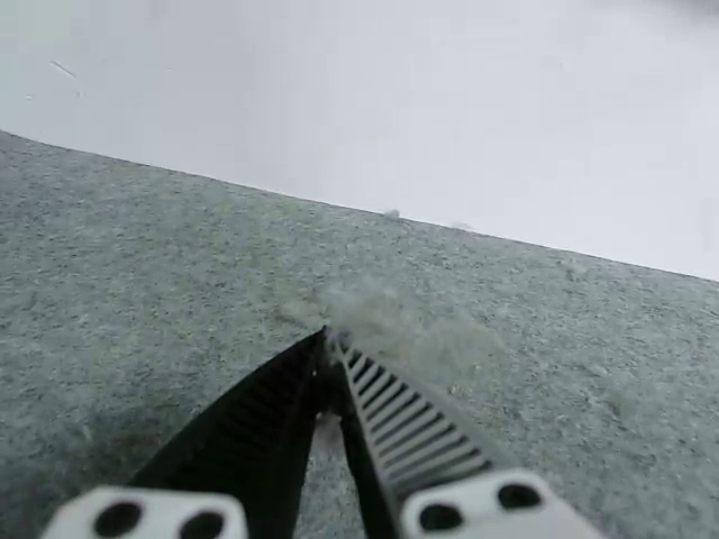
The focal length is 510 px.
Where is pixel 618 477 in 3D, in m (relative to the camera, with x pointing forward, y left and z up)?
(0.245, -0.125, -0.100)

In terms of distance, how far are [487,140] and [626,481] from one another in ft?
0.86

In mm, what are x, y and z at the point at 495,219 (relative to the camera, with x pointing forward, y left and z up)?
(438, -119, 45)

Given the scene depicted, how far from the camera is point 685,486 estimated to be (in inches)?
9.68

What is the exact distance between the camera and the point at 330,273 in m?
0.36

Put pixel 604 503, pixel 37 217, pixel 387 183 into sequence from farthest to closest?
pixel 387 183 > pixel 37 217 > pixel 604 503

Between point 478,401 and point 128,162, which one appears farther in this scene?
point 128,162

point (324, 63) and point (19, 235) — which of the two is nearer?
point (19, 235)

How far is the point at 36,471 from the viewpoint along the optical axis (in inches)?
8.19

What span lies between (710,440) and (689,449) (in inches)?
0.71

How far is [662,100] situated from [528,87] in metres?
0.10

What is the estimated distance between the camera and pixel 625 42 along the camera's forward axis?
0.35 meters

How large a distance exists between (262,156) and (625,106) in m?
0.29

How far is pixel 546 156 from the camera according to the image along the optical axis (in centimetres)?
40.3

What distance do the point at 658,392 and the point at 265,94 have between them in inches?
13.88

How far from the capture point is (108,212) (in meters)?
0.39

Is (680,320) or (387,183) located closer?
(680,320)

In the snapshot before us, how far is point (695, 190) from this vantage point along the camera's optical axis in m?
0.40

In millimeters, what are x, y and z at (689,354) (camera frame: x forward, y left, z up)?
(339, -221, -56)

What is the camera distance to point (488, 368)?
0.30 m

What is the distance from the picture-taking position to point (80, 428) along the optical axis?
0.23 m

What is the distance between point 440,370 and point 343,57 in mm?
249

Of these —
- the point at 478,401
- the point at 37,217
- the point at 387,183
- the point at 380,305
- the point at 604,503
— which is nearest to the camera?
the point at 604,503
